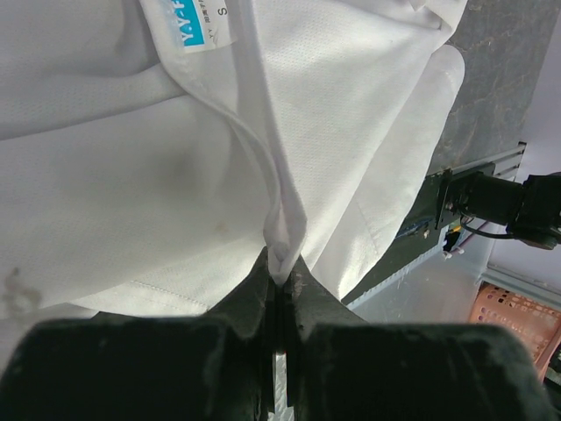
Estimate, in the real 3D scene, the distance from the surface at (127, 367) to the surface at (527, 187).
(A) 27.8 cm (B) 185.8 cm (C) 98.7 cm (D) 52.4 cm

D

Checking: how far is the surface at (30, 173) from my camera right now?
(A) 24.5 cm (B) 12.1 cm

B

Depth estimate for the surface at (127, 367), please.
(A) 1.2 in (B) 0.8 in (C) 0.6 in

A

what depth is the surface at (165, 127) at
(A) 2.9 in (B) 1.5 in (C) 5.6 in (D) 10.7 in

C

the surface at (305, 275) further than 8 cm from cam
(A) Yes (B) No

A

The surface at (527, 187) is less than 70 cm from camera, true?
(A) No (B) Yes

B

